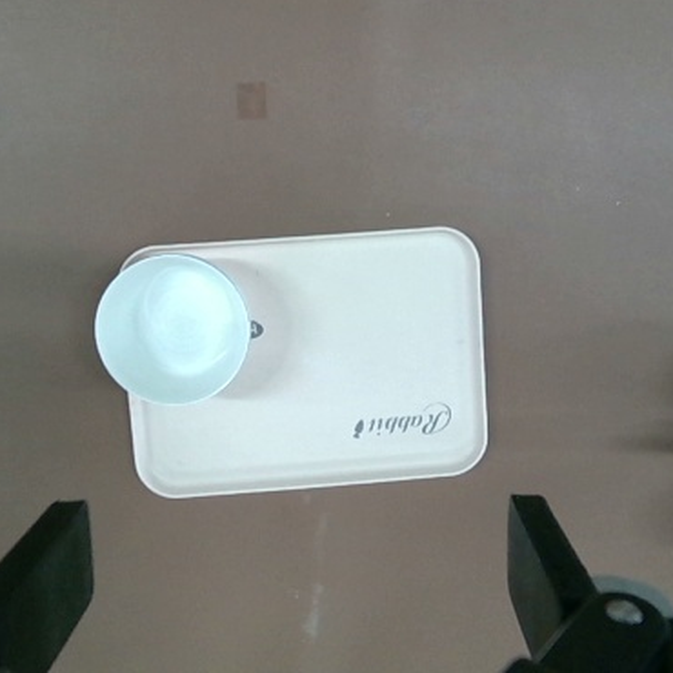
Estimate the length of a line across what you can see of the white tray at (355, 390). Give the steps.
Physical size ≈ 21.8 cm
Edges: (297, 238), (314, 485)
Size in pixels = √((314 - 297)² + (485 - 238)²) = 248 px
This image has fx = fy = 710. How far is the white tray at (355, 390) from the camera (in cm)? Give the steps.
Depth = focal length · physical size / size in pixels = 710 · 21.8 / 248 = 62.4 cm
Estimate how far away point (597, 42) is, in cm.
59.4
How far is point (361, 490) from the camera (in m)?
0.623
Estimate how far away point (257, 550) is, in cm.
62.5
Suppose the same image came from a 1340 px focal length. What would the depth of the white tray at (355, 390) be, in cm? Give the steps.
Depth = focal length · physical size / size in pixels = 1340 · 21.8 / 248 = 117.8 cm
